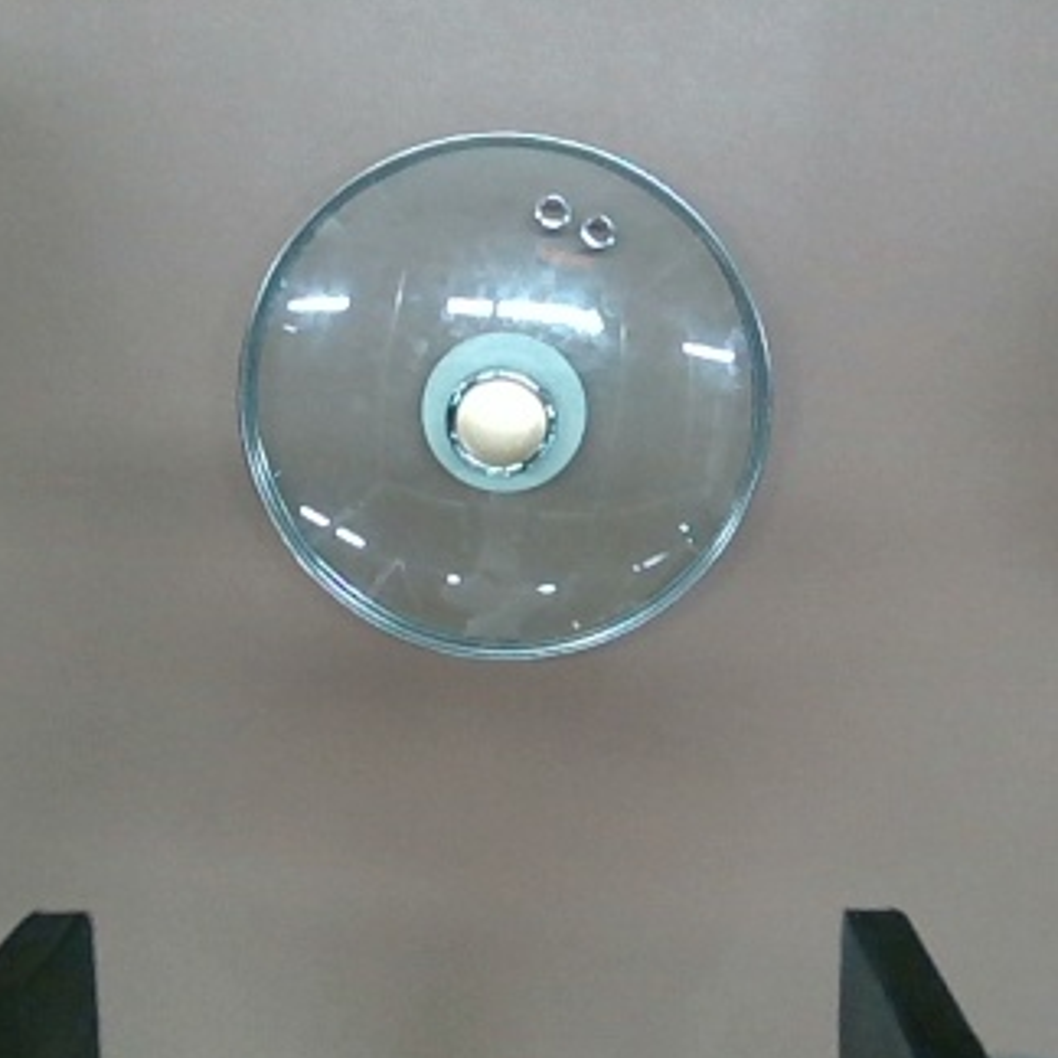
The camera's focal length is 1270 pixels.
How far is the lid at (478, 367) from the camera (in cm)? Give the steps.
Real size ≈ 23.7 cm
Opposite edges: (321, 210), (691, 580)
Size in the image = √((691 - 321)² + (580 - 210)²) = 523 px
Distance = focal length × real size / size in the image = 1270 × 23.7 / 523 = 57.6 cm
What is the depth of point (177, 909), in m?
0.62
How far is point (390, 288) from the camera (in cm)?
56.6
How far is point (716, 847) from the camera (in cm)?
61.5
